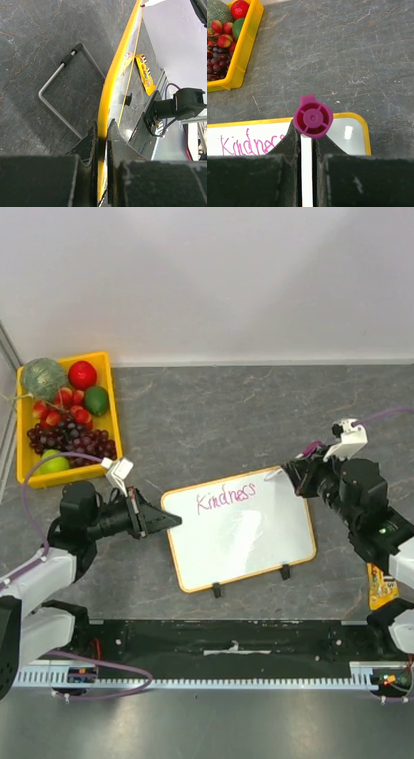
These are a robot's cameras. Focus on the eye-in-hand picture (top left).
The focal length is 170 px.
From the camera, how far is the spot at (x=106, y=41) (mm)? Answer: 406 millimeters
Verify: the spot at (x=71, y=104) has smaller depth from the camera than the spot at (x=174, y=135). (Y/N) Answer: Y
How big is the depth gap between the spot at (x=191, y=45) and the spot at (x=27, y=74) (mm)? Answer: 471 millimeters
